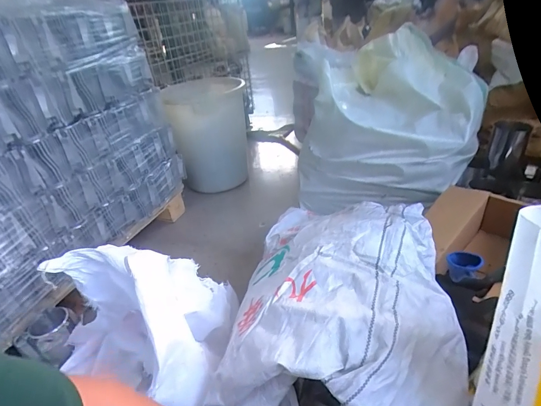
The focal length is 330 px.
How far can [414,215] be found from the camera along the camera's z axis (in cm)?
80.0

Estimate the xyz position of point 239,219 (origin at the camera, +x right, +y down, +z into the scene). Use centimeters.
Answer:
(-17.0, 9.0, 178.1)

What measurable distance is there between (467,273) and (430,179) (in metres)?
0.390

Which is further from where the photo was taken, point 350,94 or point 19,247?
point 350,94

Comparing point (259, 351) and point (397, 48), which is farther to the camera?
point (397, 48)

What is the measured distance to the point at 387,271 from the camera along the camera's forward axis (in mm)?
616

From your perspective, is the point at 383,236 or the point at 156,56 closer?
the point at 383,236

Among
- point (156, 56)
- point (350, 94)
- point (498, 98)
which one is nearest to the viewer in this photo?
point (350, 94)

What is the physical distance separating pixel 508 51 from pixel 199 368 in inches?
62.80

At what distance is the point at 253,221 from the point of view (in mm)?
1801

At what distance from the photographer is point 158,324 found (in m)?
0.594

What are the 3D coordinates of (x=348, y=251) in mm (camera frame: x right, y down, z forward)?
(154, 95, 648)

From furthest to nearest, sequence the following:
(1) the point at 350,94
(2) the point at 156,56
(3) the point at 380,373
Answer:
1. (2) the point at 156,56
2. (1) the point at 350,94
3. (3) the point at 380,373

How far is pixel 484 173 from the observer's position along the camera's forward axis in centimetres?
124.4

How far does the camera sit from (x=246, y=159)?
1.553m

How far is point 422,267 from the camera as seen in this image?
2.069 feet

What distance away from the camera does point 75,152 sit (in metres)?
0.972

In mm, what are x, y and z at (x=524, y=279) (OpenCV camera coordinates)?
(257, 77, 334)

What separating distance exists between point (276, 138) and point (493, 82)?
112.7 centimetres

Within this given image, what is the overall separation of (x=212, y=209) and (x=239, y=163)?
0.297 meters

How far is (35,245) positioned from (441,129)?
1.186 m

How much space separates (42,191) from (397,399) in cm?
96.3

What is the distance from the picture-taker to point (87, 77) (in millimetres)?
1018
